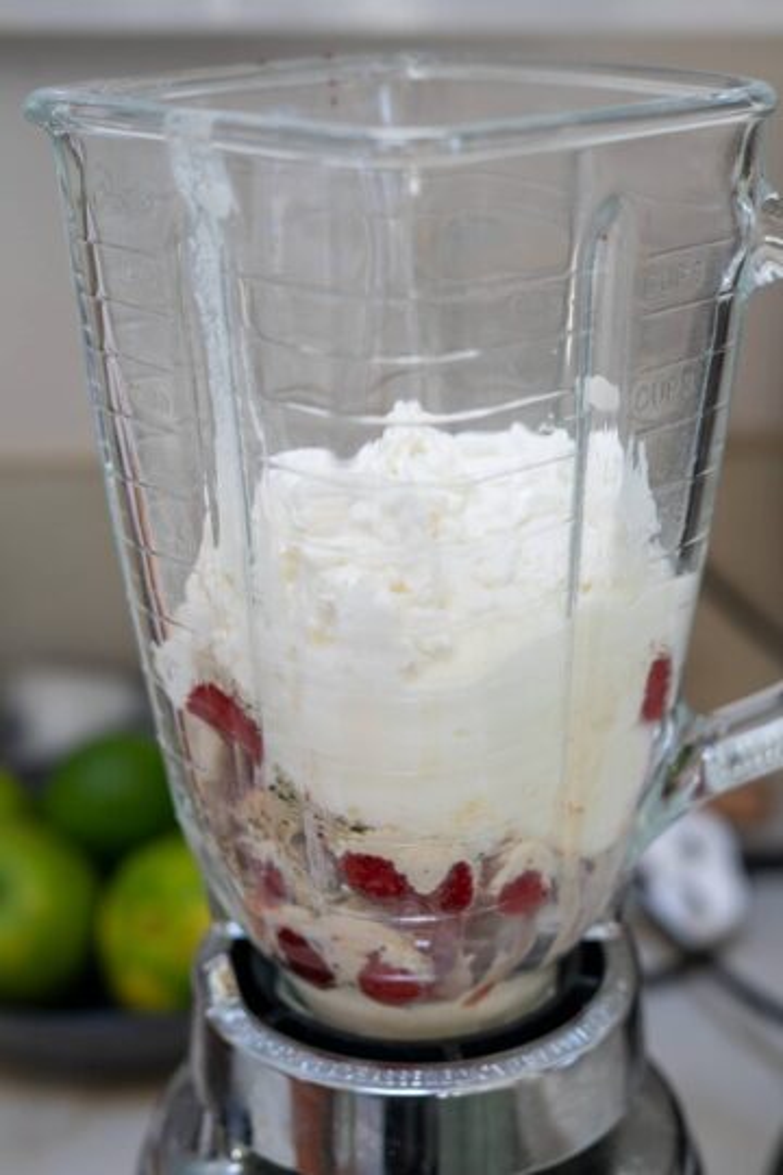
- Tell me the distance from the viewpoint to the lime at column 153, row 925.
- Approx. 66.5 centimetres
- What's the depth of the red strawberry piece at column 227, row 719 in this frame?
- Approx. 47.2 centimetres
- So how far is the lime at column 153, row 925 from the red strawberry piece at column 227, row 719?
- Approx. 20.9 centimetres
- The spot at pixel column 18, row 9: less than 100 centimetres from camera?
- Yes
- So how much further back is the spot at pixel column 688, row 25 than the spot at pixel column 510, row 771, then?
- Approx. 26.1 centimetres
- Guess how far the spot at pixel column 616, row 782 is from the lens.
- Approx. 48.2 centimetres
